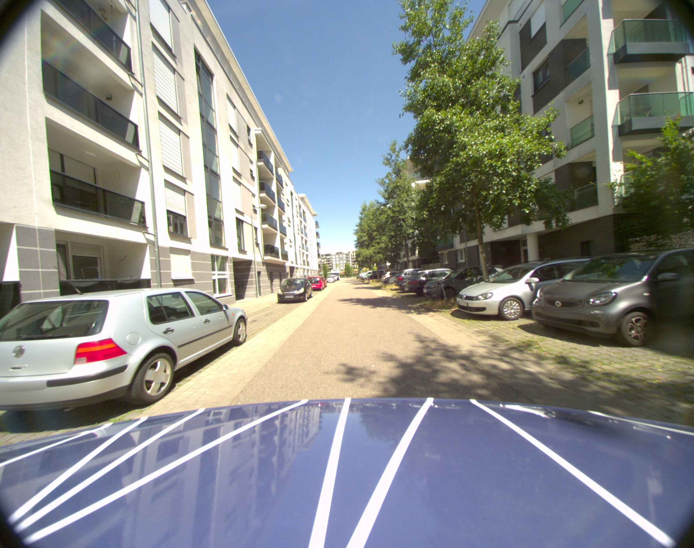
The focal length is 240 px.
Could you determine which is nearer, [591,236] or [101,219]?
[101,219]

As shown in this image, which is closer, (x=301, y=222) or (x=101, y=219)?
(x=101, y=219)

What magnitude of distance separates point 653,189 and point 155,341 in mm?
15289

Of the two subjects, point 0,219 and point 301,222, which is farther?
point 301,222

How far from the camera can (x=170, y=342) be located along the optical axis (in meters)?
3.45

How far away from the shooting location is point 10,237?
534 centimetres

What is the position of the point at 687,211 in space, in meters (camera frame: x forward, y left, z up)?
(7.94, -11.06, 2.12)

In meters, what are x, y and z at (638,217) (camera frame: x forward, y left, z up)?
(9.61, -11.43, 2.34)

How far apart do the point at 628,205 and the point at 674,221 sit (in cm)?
138

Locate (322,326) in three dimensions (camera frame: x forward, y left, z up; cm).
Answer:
(787, 85, -159)

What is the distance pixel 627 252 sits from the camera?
9.61 metres

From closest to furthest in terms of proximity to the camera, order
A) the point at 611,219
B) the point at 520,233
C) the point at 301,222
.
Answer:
the point at 611,219 → the point at 520,233 → the point at 301,222

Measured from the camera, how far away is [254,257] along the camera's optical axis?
64.0ft

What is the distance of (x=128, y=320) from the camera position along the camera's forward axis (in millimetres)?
3041

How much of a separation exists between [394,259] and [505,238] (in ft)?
57.0

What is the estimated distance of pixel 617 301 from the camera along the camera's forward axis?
158 inches

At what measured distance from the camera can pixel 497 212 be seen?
8428 millimetres

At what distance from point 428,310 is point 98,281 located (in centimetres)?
1210

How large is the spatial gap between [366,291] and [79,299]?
17.1 m

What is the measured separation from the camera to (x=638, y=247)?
9.22 metres

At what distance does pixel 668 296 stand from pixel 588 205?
360 inches

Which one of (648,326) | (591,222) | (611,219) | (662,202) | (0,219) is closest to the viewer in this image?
(648,326)

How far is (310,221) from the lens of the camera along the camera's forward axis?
178 ft
